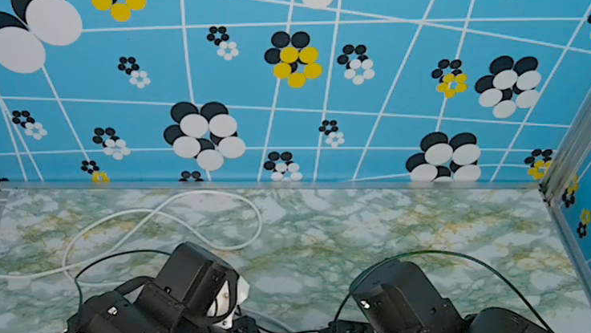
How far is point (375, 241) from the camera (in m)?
1.143
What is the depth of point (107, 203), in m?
1.202
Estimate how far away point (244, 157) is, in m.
1.219
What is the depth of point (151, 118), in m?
1.144
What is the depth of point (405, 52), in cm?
103.8
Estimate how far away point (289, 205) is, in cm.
119.9
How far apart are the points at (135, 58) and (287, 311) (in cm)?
52.5
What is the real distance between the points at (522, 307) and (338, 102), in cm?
49.7
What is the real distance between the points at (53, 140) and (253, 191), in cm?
41.7
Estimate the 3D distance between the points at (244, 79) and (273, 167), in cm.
22.2
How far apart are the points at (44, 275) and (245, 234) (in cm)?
38.5
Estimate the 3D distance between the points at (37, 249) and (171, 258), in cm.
62.7
